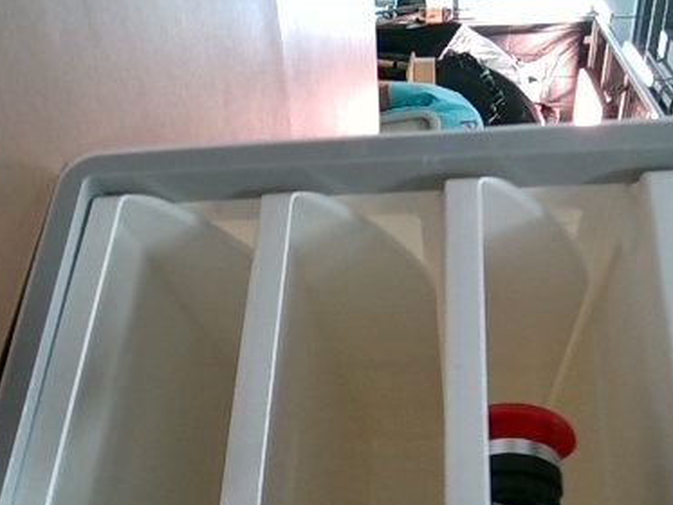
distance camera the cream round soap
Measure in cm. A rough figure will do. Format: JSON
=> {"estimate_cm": null}
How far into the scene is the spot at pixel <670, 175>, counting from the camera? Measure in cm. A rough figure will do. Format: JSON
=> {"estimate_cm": 24}
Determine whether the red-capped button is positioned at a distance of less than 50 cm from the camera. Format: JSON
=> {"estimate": true}
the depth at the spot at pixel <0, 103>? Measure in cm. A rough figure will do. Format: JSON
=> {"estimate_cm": 24}
